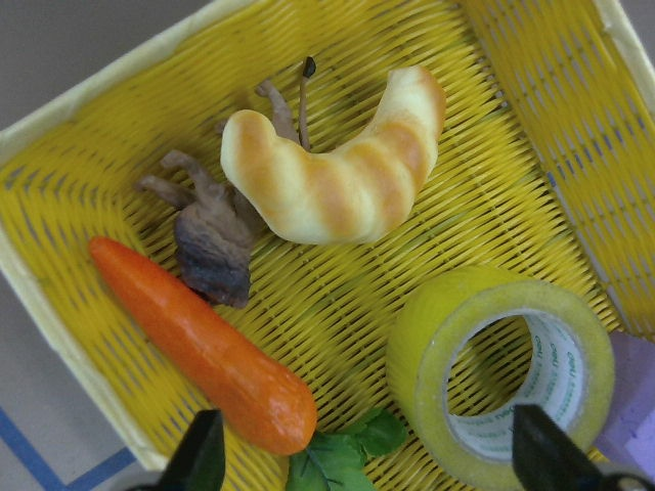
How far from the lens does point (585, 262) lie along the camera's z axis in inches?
12.09

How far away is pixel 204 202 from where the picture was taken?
0.753 ft

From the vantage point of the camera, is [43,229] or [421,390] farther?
[421,390]

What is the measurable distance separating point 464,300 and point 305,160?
106mm

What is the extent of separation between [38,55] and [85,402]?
18.6 cm

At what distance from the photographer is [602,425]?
25.9cm

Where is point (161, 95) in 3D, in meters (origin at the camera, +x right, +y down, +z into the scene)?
(-0.073, -0.065, 0.205)

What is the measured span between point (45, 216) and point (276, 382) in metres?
0.133

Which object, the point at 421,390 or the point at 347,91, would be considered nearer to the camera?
the point at 421,390

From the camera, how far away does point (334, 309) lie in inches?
11.12

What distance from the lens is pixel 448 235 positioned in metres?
0.289

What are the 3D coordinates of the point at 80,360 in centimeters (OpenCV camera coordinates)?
(-10.3, 4.7, 19.6)

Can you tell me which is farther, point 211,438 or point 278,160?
point 278,160

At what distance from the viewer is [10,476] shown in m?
0.260

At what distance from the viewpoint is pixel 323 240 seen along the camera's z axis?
22.7 cm

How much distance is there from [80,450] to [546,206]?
1.017 feet

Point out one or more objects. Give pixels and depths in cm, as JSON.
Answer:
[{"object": "yellow basket", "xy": [62, 306], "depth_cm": 19.9}, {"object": "tape", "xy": [501, 378], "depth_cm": 30.7}, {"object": "carrot", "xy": [206, 349], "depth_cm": 23.2}, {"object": "croissant", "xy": [328, 174], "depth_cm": 21.8}]

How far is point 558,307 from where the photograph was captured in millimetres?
249
